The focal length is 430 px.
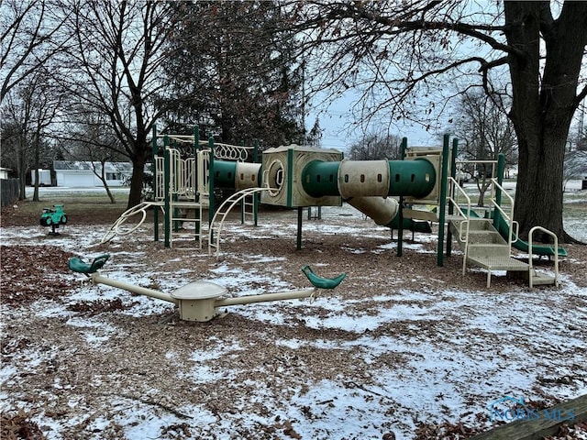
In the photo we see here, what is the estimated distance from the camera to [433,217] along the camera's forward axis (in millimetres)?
7871

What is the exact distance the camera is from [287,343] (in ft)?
12.7

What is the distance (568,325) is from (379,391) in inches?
107

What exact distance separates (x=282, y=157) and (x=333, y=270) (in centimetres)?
273

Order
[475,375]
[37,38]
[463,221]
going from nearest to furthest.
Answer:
[475,375] < [463,221] < [37,38]

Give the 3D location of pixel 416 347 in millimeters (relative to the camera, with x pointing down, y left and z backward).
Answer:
(1136, -1095, -3822)

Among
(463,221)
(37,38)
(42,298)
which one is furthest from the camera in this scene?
(37,38)

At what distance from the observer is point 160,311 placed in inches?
187

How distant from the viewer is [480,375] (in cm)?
331

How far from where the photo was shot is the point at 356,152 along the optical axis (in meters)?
50.6

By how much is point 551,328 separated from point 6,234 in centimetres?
1215

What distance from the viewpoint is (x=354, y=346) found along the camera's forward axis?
384 cm

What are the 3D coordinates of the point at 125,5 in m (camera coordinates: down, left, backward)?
(-6.86, 5.37, -13.73)

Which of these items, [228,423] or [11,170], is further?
[11,170]

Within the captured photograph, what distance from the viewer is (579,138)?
3441cm

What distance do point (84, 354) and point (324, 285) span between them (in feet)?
6.84

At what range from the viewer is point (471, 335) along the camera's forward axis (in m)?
4.18

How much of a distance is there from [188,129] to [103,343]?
14859mm

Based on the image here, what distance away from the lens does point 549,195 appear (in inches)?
376

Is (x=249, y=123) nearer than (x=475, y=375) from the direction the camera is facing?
No

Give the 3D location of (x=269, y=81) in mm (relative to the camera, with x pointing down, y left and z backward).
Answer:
(-2470, 432, -7652)

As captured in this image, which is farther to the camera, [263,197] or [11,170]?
[11,170]

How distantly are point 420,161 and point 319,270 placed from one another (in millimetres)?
2863
